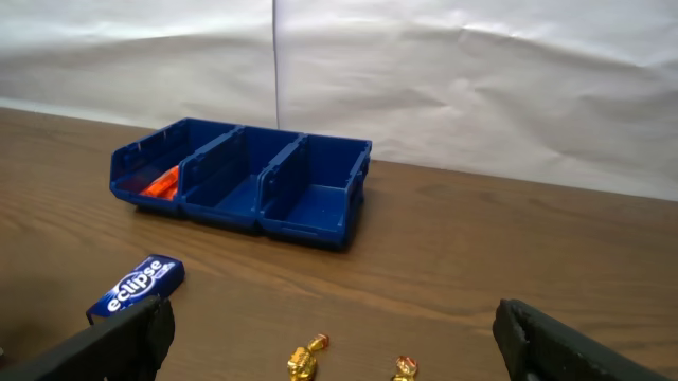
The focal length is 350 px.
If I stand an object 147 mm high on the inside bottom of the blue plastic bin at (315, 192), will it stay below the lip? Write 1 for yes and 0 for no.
0
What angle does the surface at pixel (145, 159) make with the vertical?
6 deg.
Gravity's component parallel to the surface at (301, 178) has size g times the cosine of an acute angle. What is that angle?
1 deg.
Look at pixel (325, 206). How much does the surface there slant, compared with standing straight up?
89 deg.
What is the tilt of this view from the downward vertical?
61 deg.
